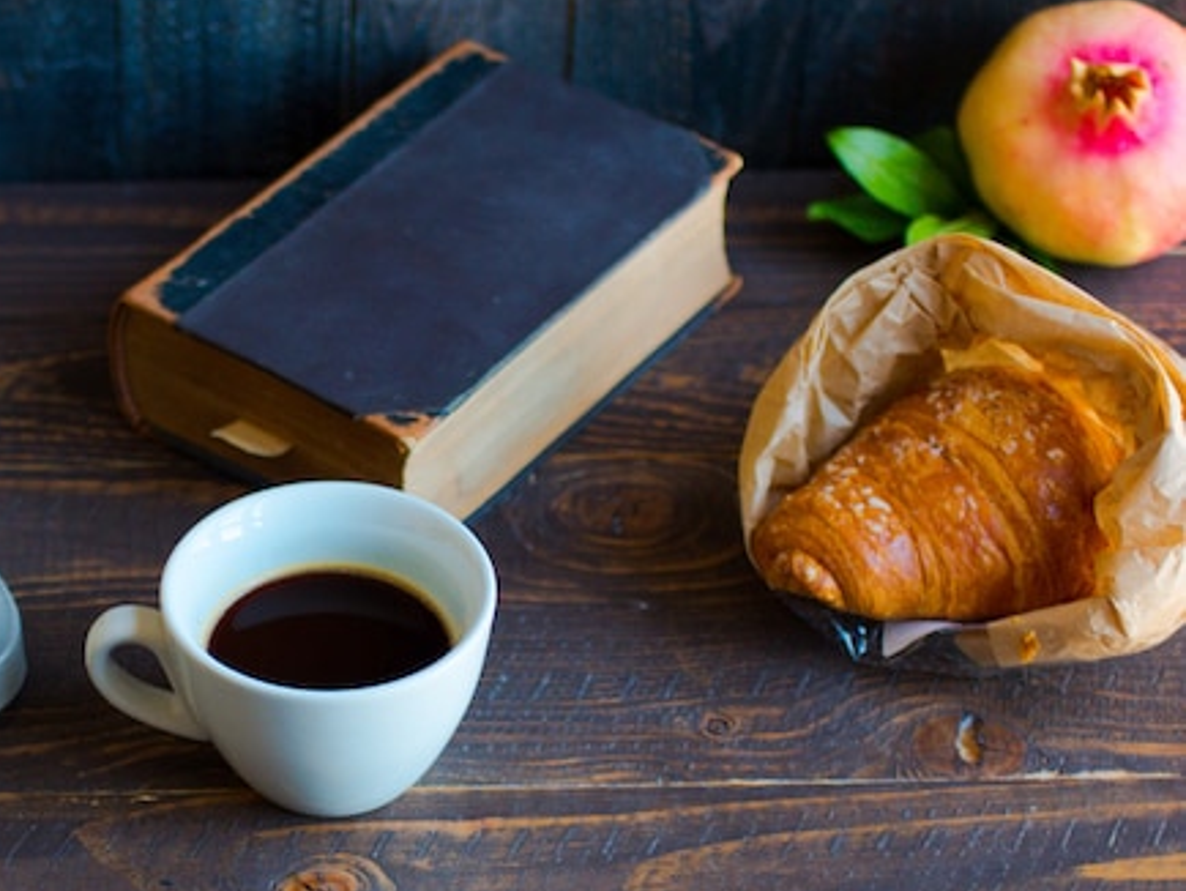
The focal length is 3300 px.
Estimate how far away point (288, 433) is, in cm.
94.8
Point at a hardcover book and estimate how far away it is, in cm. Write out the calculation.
Pixel: (433, 285)
Edges: (127, 411), (739, 165)
Size in pixels = √((739 - 127)² + (411 - 165)²) = 660 px
True size ≈ 19.5 cm
Distance from the camera = focal length · true size / size in pixels = 3300 · 19.5 / 660 = 97.5 cm
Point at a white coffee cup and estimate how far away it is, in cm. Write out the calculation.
Pixel: (293, 717)
Edges: (97, 684), (495, 608)
Size in pixels = √((495 - 97)² + (684 - 608)²) = 405 px
True size ≈ 10.6 cm
Distance from the camera = focal length · true size / size in pixels = 3300 · 10.6 / 405 = 86.4 cm
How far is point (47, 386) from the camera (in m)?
1.01
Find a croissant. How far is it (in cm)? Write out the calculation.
Pixel: (952, 504)
Edges: (761, 569), (1129, 441)
Size in pixels = √((1129 - 761)² + (569 - 441)²) = 390 px
True size ≈ 10.6 cm
Distance from the camera = focal length · true size / size in pixels = 3300 · 10.6 / 390 = 89.7 cm
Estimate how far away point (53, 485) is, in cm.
97.6
